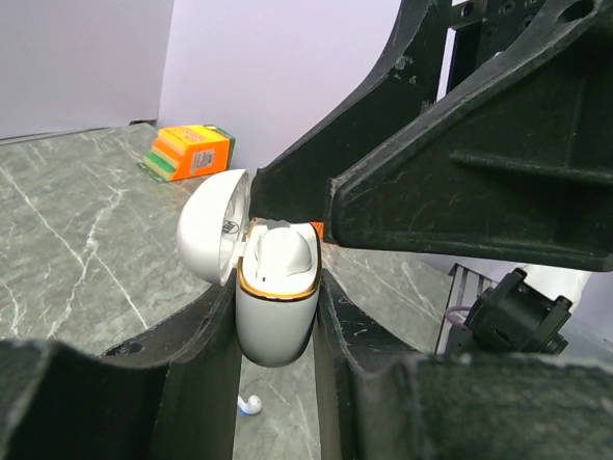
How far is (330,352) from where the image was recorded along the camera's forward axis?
78mm

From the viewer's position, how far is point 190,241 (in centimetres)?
10.6

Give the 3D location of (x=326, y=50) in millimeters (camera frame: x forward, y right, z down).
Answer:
(711, 35, -316)

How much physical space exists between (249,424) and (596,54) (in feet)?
1.188

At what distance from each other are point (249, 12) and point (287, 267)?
76.6cm

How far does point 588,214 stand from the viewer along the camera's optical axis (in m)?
0.111

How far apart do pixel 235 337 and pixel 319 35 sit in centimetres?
69.7

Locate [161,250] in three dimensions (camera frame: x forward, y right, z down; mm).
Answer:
(530, -191, 27)

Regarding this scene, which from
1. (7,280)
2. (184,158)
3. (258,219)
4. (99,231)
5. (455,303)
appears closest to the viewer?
(258,219)

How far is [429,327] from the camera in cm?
56.9

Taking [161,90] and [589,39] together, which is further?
[161,90]

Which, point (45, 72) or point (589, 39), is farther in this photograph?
point (45, 72)

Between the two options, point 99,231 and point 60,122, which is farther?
point 60,122

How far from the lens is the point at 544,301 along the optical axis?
403 mm

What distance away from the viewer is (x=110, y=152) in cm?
71.5

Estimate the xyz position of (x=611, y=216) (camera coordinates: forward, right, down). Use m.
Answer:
(0.107, 0.080, -0.004)

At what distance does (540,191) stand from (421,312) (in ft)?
1.679

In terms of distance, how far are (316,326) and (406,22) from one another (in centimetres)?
12.4

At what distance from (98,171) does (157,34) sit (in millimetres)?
344

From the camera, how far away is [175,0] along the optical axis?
0.800 m

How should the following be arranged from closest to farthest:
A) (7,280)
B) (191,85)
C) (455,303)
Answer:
1. (7,280)
2. (455,303)
3. (191,85)

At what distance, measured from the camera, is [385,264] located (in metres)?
0.678

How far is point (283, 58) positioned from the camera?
750 mm
